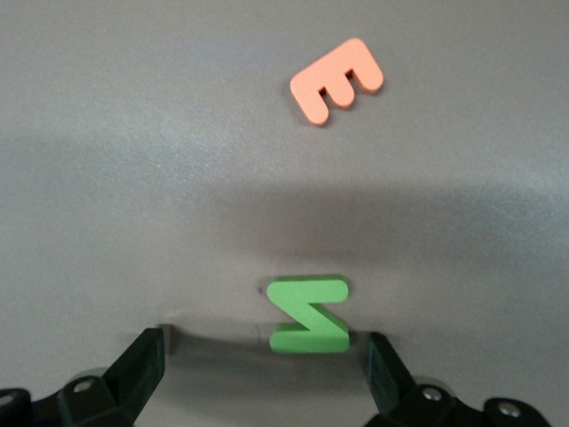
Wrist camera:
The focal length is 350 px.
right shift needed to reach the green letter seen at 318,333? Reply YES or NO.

YES.

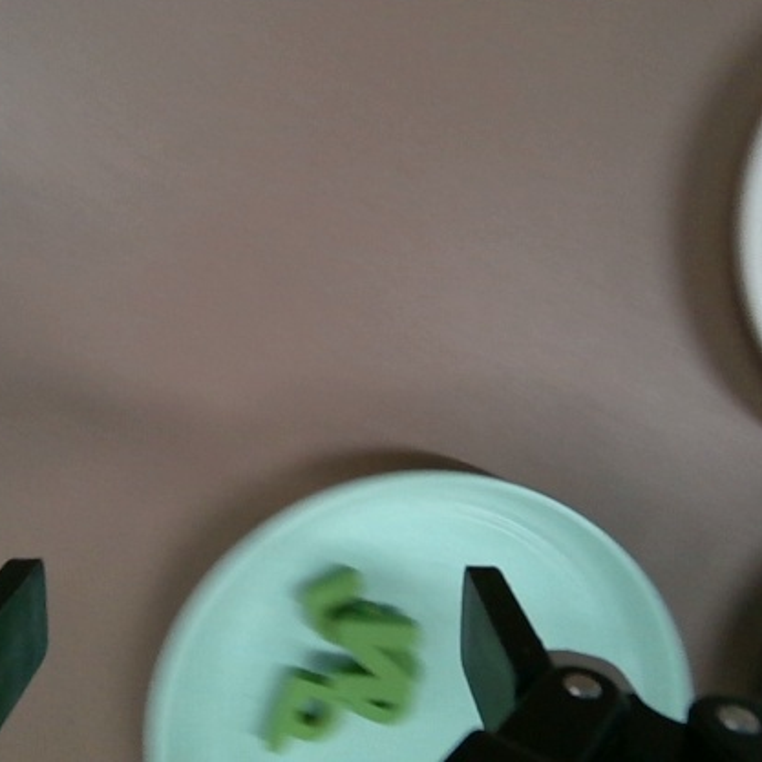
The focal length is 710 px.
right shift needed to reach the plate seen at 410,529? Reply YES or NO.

YES.

